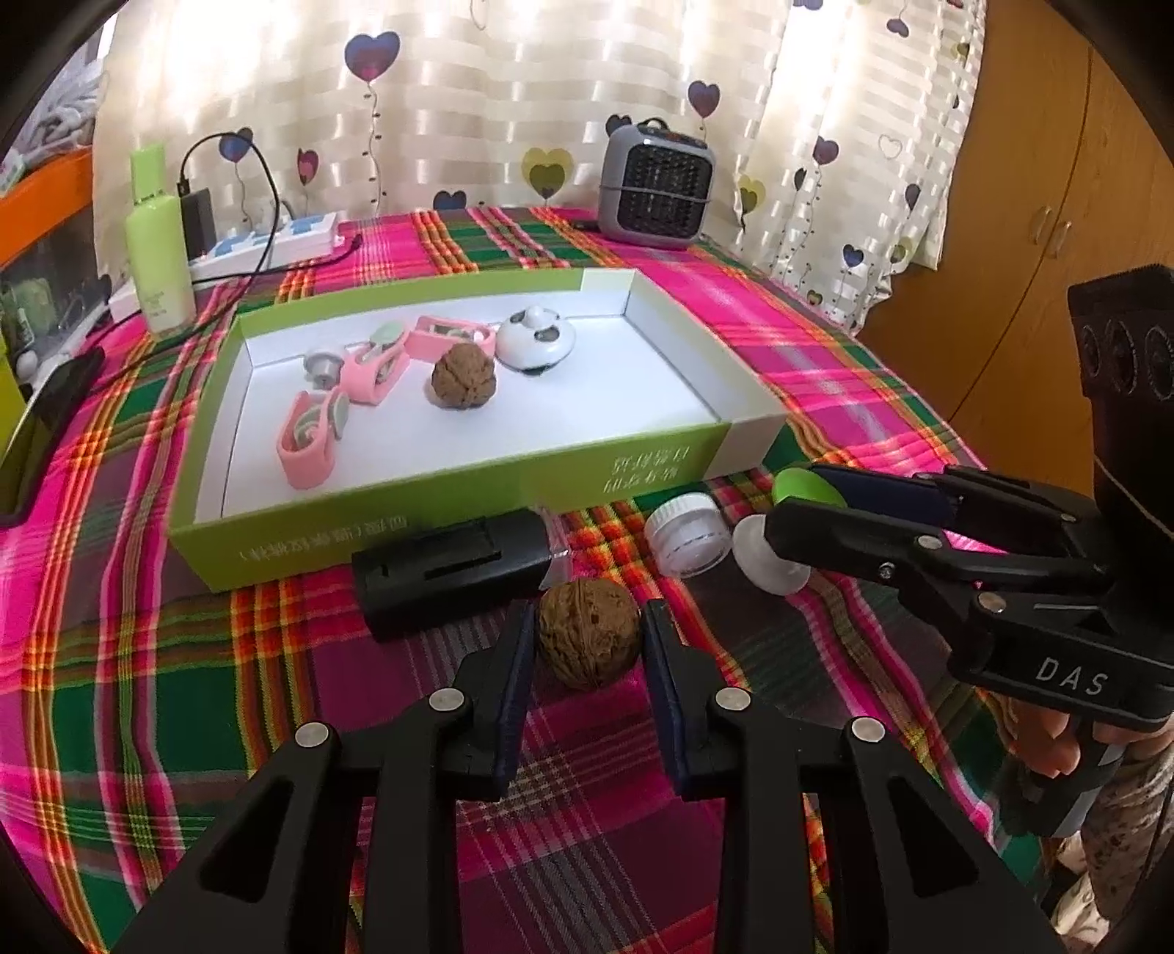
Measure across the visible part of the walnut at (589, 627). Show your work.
Physical size ≈ 2.9 cm
Endpoints: (589, 579), (589, 689)
Size in the image = 689 - 579 = 110 px
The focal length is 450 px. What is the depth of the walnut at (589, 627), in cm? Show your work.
Depth = focal length · physical size / size in the image = 450 · 2.9 / 110 = 11.9 cm
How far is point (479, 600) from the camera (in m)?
0.130
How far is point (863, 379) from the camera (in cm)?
31.2
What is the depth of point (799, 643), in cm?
14.8
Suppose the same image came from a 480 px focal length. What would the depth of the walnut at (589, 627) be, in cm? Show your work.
Depth = focal length · physical size / size in the image = 480 · 2.9 / 110 = 12.7 cm
